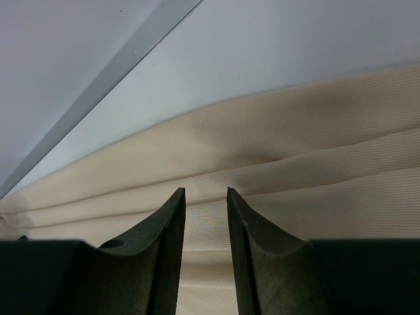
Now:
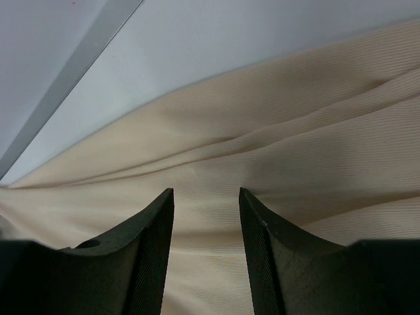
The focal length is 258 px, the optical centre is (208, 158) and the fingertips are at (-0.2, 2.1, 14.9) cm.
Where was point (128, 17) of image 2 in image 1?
[173, 26]
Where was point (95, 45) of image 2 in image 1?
[135, 53]
